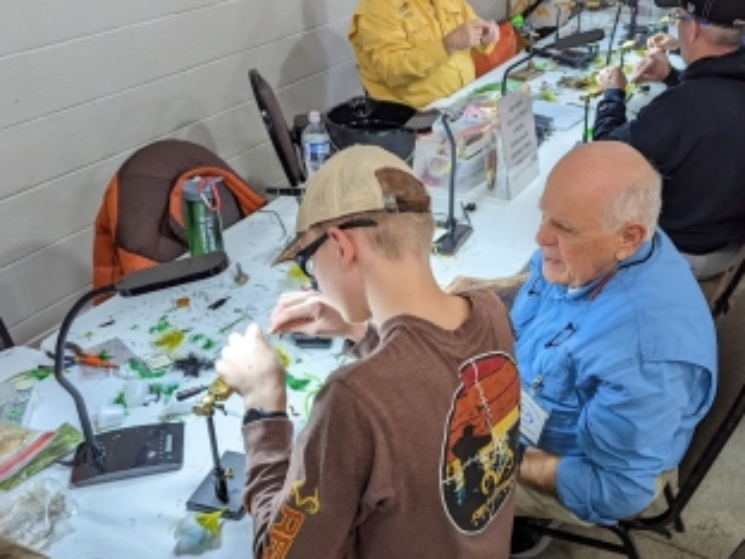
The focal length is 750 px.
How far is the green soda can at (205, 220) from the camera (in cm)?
187.8
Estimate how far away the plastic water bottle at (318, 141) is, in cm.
220.5
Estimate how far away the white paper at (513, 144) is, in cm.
228.9
